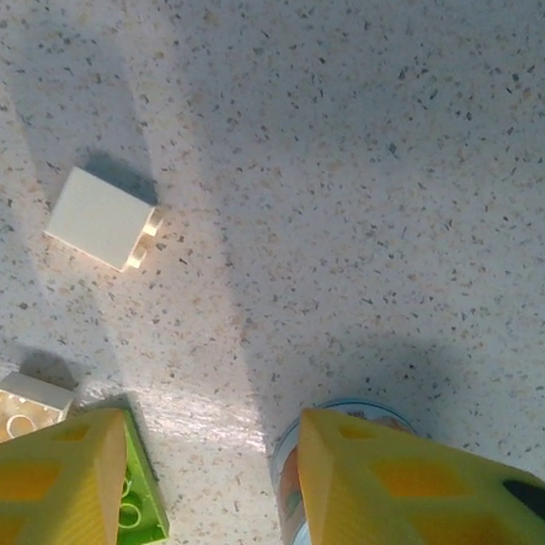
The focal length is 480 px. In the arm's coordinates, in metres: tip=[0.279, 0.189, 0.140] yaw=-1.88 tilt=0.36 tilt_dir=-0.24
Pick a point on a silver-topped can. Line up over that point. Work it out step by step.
Silver-topped can: pixel (289, 486)
Spot straight below the gripper: (217, 303)
Offset right in the picture ≈ 0.030 m
Offset up in the picture ≈ -0.071 m
Picture right, in the arm's axes = (cos(yaw), sin(yaw)) = (cos(-1.88), sin(-1.88)) = (-0.304, -0.953)
Picture up, in the arm's axes = (-sin(yaw), cos(yaw)) = (0.953, -0.304)
Move = offset right · picture right + offset up · picture up = 0.030 · (-0.304, -0.953) + (-0.071) · (0.953, -0.304) = (-0.077, -0.007) m
Goal = tip + move = (0.279, 0.189) + (-0.077, -0.007) = (0.202, 0.182) m
Distance to move = √((-0.077)² + (-0.007)²) = 0.077 m
Lined up to begin with (within 0.02 m)? 0.077 ≥ 0.02, so no
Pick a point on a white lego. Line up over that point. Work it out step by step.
White lego: pixel (101, 218)
Spot straight below the gripper: (217, 303)
Offset right in the picture ≈ -0.047 m
Offset up in the picture ≈ 0.039 m
Picture right, in the arm's axes = (cos(yaw), sin(yaw)) = (cos(-1.88), sin(-1.88)) = (-0.304, -0.953)
Picture up, in the arm's axes = (-sin(yaw), cos(yaw)) = (0.953, -0.304)
Move = offset right · picture right + offset up · picture up = -0.047 · (-0.304, -0.953) + 0.039 · (0.953, -0.304) = (0.051, 0.033) m
Goal = tip + move = (0.279, 0.189) + (0.051, 0.033) = (0.330, 0.222) m
Distance to move = √(0.051² + 0.033²) = 0.061 m
Lined up to begin with (within 0.02 m)? 0.061 ≥ 0.02, so no
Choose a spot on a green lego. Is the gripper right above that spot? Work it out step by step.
Green lego: pixel (138, 496)
Spot straight below the gripper: (217, 303)
Offset right in the picture ≈ -0.038 m
Offset up in the picture ≈ -0.092 m
Picture right, in the arm's axes = (cos(yaw), sin(yaw)) = (cos(-1.88), sin(-1.88)) = (-0.304, -0.953)
Picture up, in the arm's axes = (-sin(yaw), cos(yaw)) = (0.953, -0.304)
Move = offset right · picture right + offset up · picture up = -0.038 · (-0.304, -0.953) + (-0.092) · (0.953, -0.304) = (-0.076, 0.064) m
Goal = tip + move = (0.279, 0.189) + (-0.076, 0.064) = (0.203, 0.253) m
Distance to move = √((-0.076)² + 0.064²) = 0.099 m
Lined up (within 0.02 m)? 0.099 ≥ 0.02, so no
